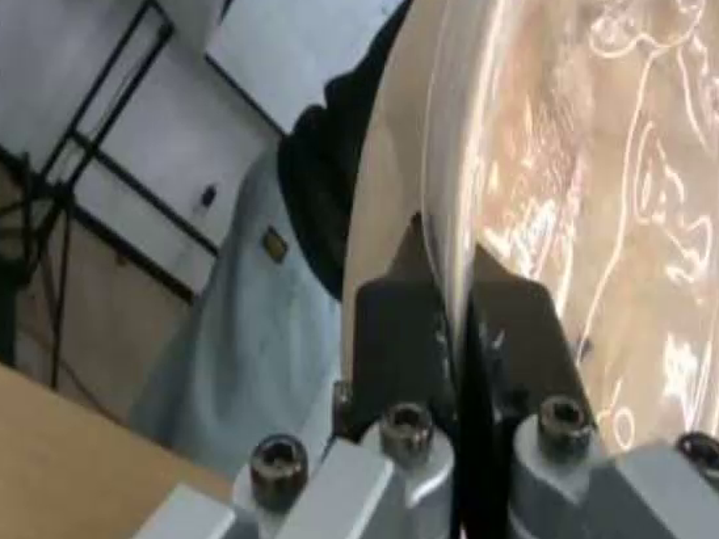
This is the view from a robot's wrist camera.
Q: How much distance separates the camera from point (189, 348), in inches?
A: approximately 47.9 inches
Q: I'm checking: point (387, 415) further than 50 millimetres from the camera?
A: yes
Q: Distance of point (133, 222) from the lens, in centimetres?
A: approximately 281.4 centimetres
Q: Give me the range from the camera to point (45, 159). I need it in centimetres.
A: approximately 250.1 centimetres
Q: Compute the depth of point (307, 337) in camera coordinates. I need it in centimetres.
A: approximately 111.6 centimetres
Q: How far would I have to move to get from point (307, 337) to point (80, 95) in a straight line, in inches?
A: approximately 69.2 inches
